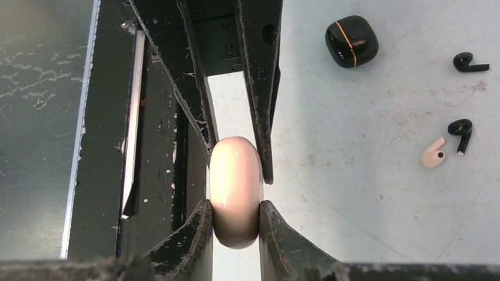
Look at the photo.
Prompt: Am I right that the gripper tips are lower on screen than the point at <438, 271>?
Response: Nope.

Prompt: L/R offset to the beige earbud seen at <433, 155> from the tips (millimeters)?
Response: 170 mm to the right.

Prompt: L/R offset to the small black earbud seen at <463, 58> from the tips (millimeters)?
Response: 211 mm to the right.

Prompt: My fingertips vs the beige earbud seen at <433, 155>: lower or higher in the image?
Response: Lower.

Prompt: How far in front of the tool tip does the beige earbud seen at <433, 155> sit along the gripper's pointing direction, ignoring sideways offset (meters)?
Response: 0.097 m.

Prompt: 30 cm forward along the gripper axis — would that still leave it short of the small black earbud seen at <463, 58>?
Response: Nope.

